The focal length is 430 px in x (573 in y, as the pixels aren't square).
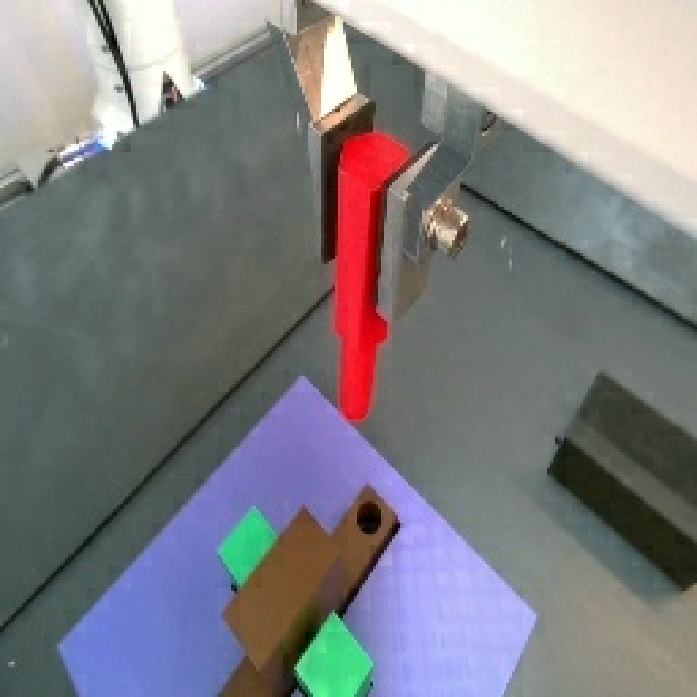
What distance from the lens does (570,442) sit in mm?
358

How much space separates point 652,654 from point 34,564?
49.1cm

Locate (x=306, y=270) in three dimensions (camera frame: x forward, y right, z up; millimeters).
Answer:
(492, -39, 70)

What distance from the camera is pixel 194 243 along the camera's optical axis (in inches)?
16.72

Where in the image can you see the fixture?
(641,480)

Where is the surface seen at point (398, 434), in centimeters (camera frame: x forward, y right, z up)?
(41.9, 5.8, -6.1)

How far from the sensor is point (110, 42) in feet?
1.52

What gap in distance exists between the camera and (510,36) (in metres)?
0.07

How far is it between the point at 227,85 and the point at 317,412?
0.911ft

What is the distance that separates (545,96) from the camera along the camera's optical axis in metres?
0.07

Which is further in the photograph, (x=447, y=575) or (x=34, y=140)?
(x=34, y=140)

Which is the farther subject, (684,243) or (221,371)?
(684,243)

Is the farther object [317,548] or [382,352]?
[382,352]

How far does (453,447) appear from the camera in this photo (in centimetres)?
41.1

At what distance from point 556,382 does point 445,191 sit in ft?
1.29

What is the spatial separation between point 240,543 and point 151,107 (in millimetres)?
445

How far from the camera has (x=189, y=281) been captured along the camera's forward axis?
42.1 cm

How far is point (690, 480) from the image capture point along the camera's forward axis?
37.0cm
